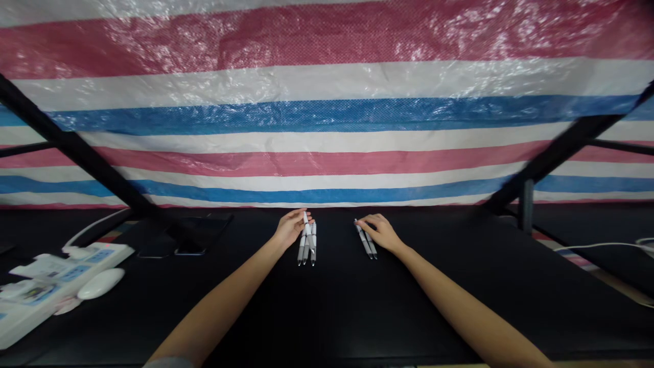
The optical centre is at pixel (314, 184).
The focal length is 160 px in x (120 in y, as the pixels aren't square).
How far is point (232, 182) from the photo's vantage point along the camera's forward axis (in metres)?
0.401

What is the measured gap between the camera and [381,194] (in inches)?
17.15

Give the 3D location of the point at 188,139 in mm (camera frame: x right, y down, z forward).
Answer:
(-289, -136, 370)

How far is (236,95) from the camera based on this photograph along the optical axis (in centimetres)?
26.9

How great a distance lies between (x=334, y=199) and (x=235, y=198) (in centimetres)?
28.4

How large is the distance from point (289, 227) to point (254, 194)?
0.152m

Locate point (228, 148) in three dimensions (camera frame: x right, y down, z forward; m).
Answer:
(-0.194, -0.107, 0.364)

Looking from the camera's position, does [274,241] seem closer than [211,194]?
Yes

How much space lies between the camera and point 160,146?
1.168 ft

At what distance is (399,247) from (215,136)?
51.2 centimetres

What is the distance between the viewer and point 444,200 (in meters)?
0.507

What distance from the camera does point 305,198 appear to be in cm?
45.0

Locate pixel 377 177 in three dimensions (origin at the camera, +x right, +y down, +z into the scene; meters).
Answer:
(0.154, -0.022, 0.393)

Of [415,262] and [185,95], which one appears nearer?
[185,95]

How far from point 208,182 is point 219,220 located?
0.168m

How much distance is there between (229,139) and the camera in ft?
1.160

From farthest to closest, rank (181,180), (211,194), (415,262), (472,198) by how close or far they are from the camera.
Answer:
(472,198) > (211,194) > (181,180) > (415,262)

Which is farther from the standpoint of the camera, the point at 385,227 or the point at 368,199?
the point at 368,199

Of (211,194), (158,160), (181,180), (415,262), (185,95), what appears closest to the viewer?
(185,95)

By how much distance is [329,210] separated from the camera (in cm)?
54.3

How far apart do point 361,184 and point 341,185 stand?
0.048 meters

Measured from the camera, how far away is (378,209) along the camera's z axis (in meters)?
0.544

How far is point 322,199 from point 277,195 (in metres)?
0.127
